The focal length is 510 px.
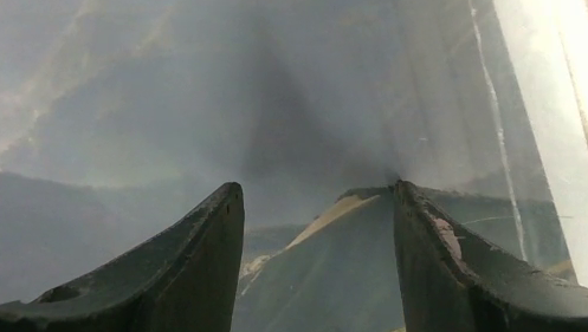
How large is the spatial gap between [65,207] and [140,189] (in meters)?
0.03

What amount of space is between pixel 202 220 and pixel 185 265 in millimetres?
23

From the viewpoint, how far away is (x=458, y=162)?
0.14 m

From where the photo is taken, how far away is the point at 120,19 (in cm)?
14.6

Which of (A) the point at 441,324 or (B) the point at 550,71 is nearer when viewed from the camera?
(A) the point at 441,324

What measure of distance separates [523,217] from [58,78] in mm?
148

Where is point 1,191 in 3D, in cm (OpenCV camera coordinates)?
(-10.6, 0.9, 19.2)

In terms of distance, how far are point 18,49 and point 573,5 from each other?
0.517 ft

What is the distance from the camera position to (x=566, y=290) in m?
0.07

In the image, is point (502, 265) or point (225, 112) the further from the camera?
point (225, 112)

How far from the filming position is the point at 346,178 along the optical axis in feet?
0.51

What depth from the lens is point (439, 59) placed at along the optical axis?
13.1cm

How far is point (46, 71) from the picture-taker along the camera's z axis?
0.16 meters

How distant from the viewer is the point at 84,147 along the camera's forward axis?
0.17m

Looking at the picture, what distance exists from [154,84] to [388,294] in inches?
4.03

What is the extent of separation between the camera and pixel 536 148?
0.14m

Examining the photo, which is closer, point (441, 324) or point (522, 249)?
point (441, 324)

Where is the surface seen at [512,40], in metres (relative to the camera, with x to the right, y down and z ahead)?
(0.056, -0.032, 0.124)

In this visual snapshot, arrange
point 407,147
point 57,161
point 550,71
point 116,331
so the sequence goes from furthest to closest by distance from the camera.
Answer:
point 57,161
point 407,147
point 550,71
point 116,331

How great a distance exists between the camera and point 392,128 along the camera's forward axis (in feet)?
0.47

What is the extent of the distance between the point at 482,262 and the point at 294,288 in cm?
10.4

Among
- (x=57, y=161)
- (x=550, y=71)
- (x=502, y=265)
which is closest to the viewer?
(x=502, y=265)

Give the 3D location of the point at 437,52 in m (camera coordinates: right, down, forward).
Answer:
(0.038, -0.030, 0.130)
